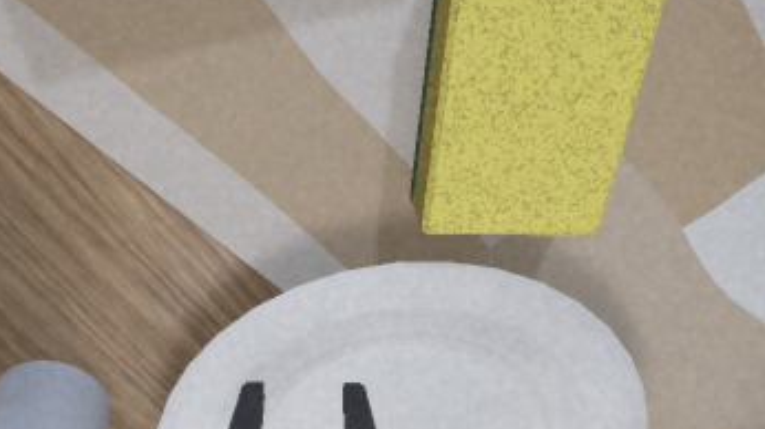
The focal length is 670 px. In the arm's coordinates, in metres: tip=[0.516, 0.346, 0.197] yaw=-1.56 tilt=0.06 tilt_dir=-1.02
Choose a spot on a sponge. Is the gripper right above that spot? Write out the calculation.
Sponge: pixel (533, 69)
Going straight down, the gripper lands at: (293, 154)
Error right in the image ~ 0.070 m
Error up in the image ~ 0.035 m
Image right, in the arm's axes = (cos(yaw), sin(yaw)) = (cos(-1.56), sin(-1.56)) = (0.011, -1.000)
Image up, in the arm's axes = (-sin(yaw), cos(yaw)) = (1.000, 0.011)
Move = error right * image right + error up * image up = 0.070 * (0.011, -1.000) + 0.035 * (1.000, 0.011) = (0.036, -0.070) m
New position = tip + move = (0.516, 0.346) + (0.036, -0.070) = (0.552, 0.276) m
Distance to move = sqrt(0.036**2 + (-0.070)**2) = 0.079 m
Lined up (within 0.02 m)? 0.079 >= 0.02, so no
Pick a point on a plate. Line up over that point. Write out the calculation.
Plate: pixel (454, 410)
Going straight down, the gripper lands at: (293, 154)
Error right in the image ~ 0.069 m
Error up in the image ~ -0.118 m
Image right, in the arm's axes = (cos(yaw), sin(yaw)) = (cos(-1.56), sin(-1.56)) = (0.011, -1.000)
Image up, in the arm's axes = (-sin(yaw), cos(yaw)) = (1.000, 0.011)
Move = error right * image right + error up * image up = 0.069 * (0.011, -1.000) + (-0.118) * (1.000, 0.011) = (-0.117, -0.070) m
New position = tip + move = (0.516, 0.346) + (-0.117, -0.070) = (0.399, 0.276) m
Distance to move = sqrt((-0.117)**2 + (-0.070)**2) = 0.136 m
Lined up already (within 0.02 m)? 0.136 >= 0.02, so no
